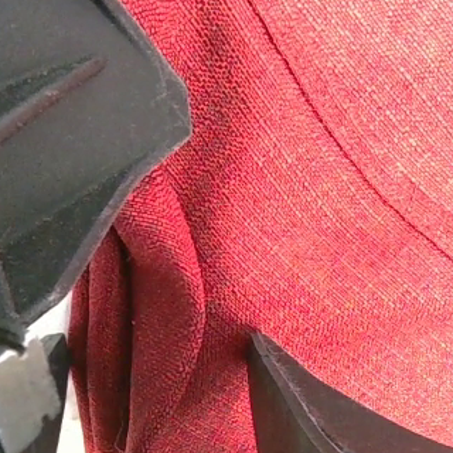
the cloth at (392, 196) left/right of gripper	right
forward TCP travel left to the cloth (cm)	2.7
